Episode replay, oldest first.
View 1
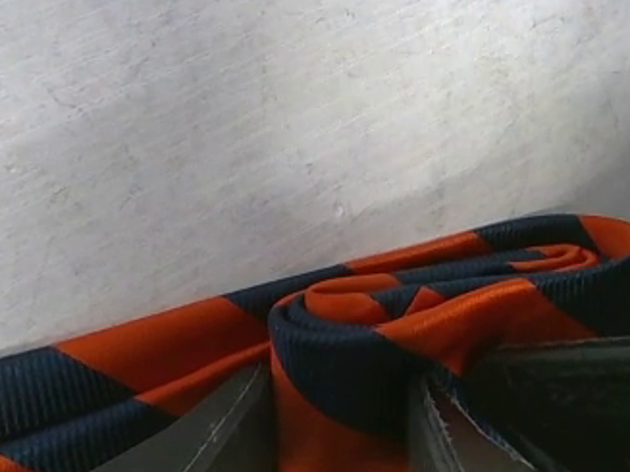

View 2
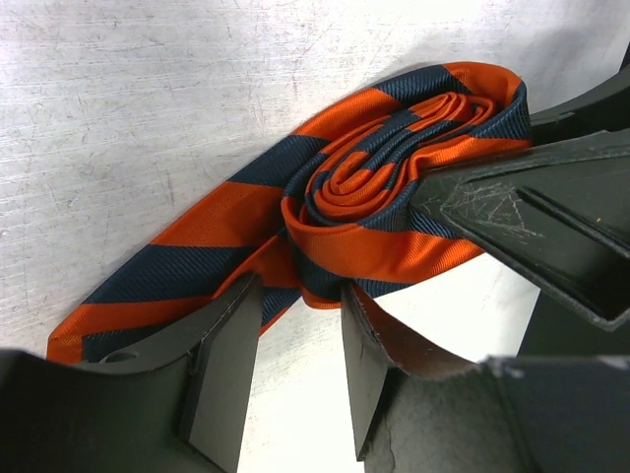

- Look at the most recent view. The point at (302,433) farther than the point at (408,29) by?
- The point at (302,433) is farther by 0.080 m.
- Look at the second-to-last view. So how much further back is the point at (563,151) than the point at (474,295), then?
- 0.039 m behind.
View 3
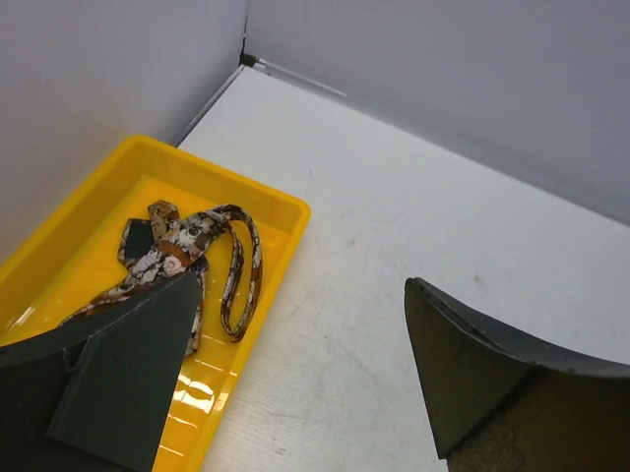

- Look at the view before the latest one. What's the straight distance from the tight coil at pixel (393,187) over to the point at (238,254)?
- 0.060 m or so.
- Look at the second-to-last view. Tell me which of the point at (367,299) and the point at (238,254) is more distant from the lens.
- I'd go with the point at (238,254).
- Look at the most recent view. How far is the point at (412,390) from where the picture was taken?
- The depth is 0.446 m.
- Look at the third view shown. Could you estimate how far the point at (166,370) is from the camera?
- I'd say 0.121 m.
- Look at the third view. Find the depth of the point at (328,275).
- Its depth is about 0.507 m.
